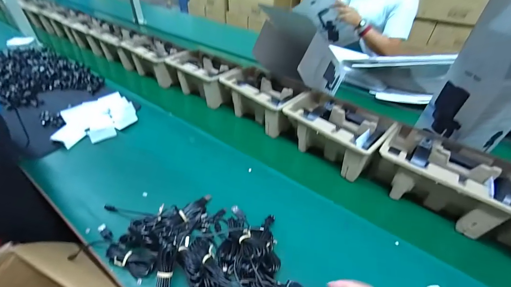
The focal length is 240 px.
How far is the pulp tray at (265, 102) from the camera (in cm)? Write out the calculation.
Endpoints: (218, 80), (288, 120)
Real size ≈ 23.3 cm
Size in pixels = √((288 − 218)² + (120 − 80)²) = 81 px
Distance from the camera = focal length × real size ÷ size in pixels = 240 × 23.3 ÷ 81 = 69.0 cm
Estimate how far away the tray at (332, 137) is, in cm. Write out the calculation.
Endpoints: (283, 107), (370, 161)
Real size ≈ 25.3 cm
Size in pixels = √((370 − 283)² + (161 − 107)²) = 102 px
Distance from the camera = focal length × real size ÷ size in pixels = 240 × 25.3 ÷ 102 = 59.5 cm
